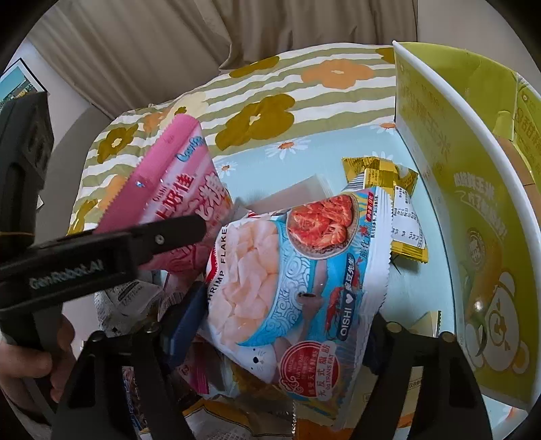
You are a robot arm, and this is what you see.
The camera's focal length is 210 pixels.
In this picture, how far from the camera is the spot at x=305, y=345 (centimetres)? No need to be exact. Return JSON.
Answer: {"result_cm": 7}
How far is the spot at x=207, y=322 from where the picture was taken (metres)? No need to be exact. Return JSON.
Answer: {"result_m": 0.10}
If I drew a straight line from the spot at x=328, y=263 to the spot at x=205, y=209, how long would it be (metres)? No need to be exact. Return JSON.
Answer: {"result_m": 0.10}
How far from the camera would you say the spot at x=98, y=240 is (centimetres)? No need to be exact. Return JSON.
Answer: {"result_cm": 6}
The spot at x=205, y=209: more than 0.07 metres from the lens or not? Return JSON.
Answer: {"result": true}
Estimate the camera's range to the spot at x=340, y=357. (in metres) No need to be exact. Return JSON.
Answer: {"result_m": 0.07}
